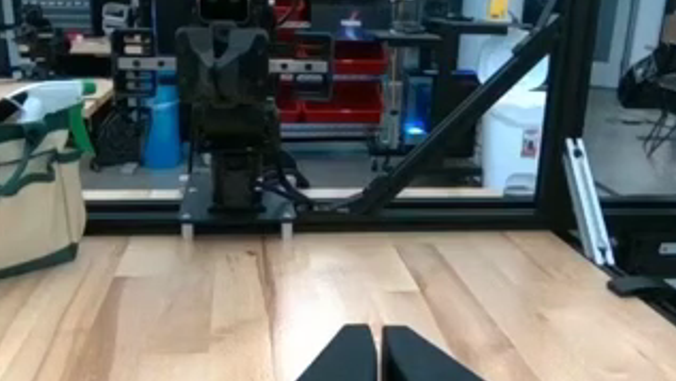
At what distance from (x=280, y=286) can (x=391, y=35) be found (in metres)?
3.536

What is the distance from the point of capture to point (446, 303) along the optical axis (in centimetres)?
59.6

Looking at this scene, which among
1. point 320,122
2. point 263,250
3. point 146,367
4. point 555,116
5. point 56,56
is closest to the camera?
point 146,367

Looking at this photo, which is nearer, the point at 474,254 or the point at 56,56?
the point at 474,254

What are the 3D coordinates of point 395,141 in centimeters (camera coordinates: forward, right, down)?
(450.3, 36.6, -31.0)

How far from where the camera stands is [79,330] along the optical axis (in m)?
0.521

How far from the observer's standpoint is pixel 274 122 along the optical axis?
0.738m

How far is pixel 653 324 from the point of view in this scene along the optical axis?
1.866 ft

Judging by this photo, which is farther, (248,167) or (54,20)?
(54,20)

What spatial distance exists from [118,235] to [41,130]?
162 mm

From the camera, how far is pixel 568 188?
0.785 metres

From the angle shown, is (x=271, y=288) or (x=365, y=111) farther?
(x=365, y=111)

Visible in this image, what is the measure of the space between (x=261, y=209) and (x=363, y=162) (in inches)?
123.53

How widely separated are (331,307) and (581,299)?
224mm

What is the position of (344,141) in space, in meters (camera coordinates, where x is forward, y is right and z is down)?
(4.443, 0.036, -0.306)

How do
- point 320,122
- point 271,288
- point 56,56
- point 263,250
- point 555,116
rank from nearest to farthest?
point 271,288 < point 263,250 < point 555,116 < point 56,56 < point 320,122

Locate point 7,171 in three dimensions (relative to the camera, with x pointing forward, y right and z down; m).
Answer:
(0.573, -0.278, -0.016)

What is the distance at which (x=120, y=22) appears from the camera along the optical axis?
446.3 cm

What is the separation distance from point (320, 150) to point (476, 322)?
12.057 ft

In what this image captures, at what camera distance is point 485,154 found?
3989 mm

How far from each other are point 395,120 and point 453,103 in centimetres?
47.8

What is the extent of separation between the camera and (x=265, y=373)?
1.536 ft

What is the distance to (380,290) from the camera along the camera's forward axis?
2.026 feet
